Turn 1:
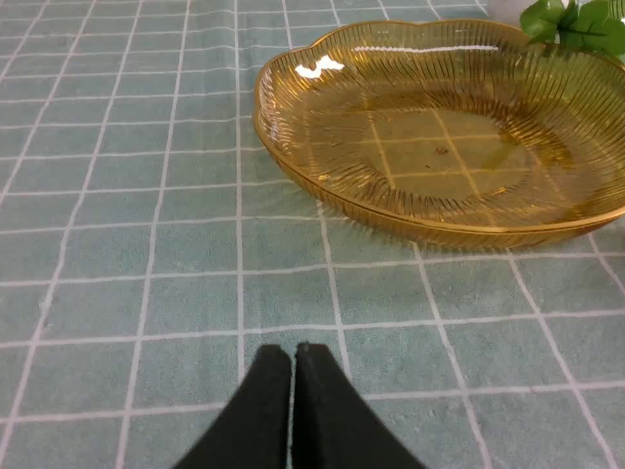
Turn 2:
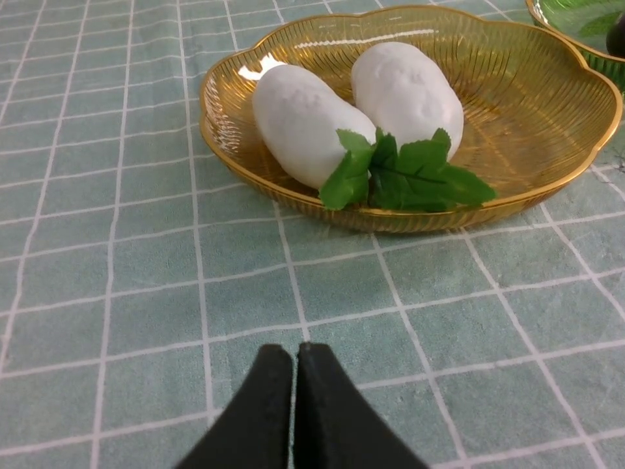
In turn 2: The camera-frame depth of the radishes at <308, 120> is 0.31 m.
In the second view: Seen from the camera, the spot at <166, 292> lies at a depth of 0.30 m.
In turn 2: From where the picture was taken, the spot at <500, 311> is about 0.28 m away.
